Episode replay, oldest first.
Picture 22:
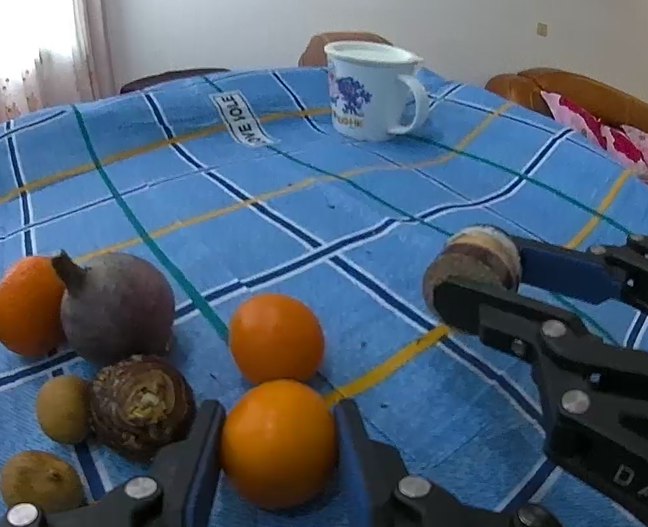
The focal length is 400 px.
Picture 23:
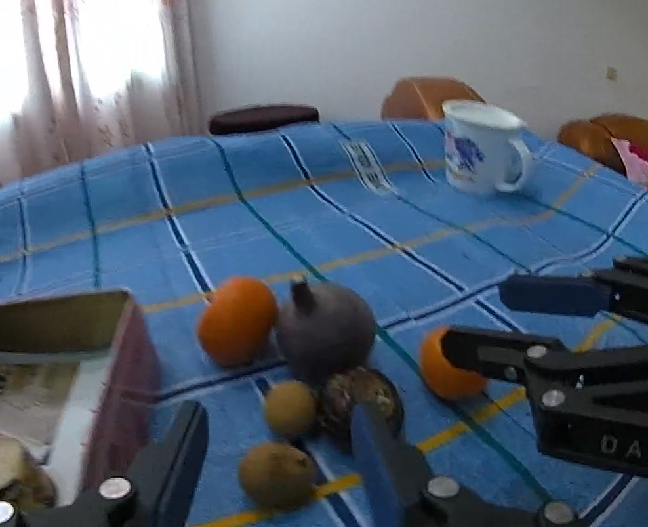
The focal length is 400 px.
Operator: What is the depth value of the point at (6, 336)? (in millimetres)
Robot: 188
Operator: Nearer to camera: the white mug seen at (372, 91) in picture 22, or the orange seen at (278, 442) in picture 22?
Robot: orange
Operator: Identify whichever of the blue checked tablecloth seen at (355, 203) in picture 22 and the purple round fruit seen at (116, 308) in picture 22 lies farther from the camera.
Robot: blue checked tablecloth
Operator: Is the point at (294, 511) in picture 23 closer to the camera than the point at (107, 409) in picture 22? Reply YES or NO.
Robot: NO
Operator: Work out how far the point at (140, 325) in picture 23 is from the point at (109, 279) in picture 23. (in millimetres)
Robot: 128
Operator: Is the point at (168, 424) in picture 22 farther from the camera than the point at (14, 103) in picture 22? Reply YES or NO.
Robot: NO
